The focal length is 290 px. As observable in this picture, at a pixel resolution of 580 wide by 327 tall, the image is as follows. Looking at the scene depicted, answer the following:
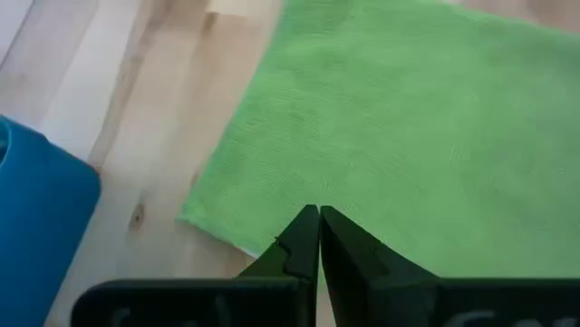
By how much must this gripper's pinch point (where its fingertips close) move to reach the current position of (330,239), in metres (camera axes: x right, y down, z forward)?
(0.001, 0.002, -0.025)

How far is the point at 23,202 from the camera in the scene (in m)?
0.133

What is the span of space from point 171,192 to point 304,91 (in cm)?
10.5

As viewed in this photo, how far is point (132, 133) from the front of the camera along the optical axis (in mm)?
192

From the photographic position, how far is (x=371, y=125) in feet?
0.599

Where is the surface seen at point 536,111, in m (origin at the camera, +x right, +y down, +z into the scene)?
(0.149, -0.034, 0.177)

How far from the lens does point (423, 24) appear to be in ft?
0.657

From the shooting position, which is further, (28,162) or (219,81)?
(219,81)

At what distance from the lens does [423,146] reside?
176 mm

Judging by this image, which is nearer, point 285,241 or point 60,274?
point 285,241

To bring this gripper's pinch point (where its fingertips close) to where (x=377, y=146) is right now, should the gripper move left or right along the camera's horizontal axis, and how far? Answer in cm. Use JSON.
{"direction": "right", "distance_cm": 4.2}

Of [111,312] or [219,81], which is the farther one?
[219,81]

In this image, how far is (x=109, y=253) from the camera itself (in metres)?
0.172

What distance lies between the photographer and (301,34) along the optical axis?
20.4cm

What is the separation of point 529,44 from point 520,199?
0.346ft

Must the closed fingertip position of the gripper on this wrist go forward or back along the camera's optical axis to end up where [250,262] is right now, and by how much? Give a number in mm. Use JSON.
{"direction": "forward", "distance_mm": 56}

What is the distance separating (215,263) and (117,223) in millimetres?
66

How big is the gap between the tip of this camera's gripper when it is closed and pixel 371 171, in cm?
7.6

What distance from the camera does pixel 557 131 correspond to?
17.3 cm

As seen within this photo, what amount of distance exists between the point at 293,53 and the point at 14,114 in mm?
198

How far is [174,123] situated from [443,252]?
0.180m

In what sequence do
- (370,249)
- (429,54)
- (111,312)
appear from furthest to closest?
1. (429,54)
2. (370,249)
3. (111,312)

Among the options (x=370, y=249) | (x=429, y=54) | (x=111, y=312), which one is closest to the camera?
(x=111, y=312)

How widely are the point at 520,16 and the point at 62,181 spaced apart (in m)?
0.299

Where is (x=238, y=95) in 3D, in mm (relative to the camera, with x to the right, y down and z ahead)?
(-36, -47, 194)

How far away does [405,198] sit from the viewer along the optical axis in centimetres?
16.9

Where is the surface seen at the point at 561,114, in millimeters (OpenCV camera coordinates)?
(163, -31, 176)
